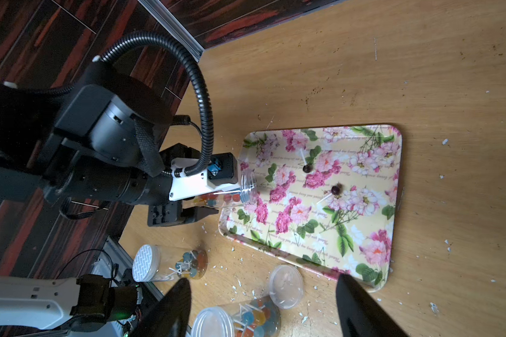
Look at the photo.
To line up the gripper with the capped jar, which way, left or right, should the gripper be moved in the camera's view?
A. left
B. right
A
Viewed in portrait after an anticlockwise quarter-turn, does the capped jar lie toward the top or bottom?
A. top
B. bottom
B
